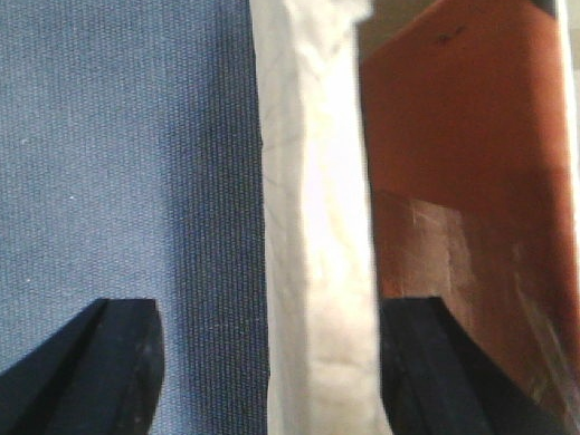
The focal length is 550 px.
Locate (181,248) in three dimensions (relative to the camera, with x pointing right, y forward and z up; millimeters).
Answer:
(-51, 258, -14)

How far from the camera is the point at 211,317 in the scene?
0.859 feet

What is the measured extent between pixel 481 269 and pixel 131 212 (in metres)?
0.165

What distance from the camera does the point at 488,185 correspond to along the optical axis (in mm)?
130

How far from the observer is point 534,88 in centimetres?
10.5

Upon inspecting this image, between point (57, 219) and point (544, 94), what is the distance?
0.216 m

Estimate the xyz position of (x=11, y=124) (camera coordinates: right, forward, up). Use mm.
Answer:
(-128, 247, 43)

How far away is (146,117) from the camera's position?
251 millimetres

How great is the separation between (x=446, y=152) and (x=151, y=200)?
0.487 ft

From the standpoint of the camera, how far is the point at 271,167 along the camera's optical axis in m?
0.120

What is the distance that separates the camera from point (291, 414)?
9.7cm

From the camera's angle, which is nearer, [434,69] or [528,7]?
[528,7]

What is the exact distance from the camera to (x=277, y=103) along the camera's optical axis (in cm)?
10.1

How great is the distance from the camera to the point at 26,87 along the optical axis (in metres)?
0.246

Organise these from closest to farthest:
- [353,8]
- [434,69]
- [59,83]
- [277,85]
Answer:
[353,8] < [277,85] < [434,69] < [59,83]

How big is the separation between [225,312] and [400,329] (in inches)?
6.74

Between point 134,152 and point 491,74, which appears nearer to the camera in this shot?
point 491,74

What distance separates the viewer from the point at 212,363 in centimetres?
26.4

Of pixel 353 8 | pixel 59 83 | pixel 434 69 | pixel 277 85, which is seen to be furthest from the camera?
pixel 59 83

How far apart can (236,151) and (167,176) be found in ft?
0.113

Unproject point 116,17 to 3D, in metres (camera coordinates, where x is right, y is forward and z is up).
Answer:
(-0.080, 0.246, 0.092)

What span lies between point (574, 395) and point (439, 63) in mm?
83

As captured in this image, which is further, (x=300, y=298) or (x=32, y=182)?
(x=32, y=182)
